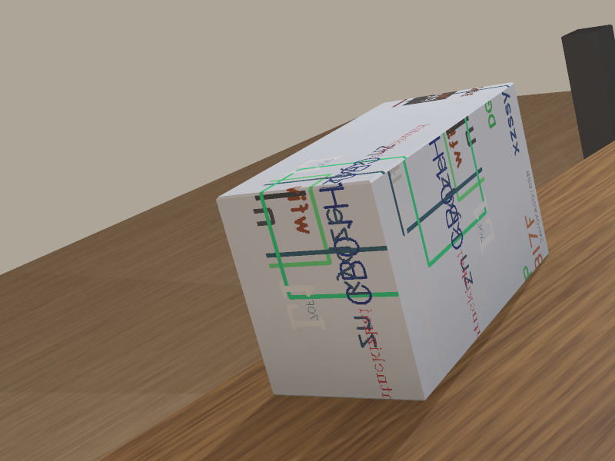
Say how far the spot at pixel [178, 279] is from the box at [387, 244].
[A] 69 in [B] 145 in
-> [B]
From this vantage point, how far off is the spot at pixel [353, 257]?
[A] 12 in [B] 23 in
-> [A]
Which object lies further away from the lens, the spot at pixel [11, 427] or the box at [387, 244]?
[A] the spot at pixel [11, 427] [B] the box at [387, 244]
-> [A]
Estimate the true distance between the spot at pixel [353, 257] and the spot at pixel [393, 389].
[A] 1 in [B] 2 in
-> [B]
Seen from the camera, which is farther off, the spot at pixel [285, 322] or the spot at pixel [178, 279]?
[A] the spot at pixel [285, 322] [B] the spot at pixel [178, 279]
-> [B]
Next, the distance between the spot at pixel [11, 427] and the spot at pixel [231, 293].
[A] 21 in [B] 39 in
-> [B]
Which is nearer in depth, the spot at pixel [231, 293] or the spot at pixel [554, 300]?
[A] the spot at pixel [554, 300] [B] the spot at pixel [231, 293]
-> [A]
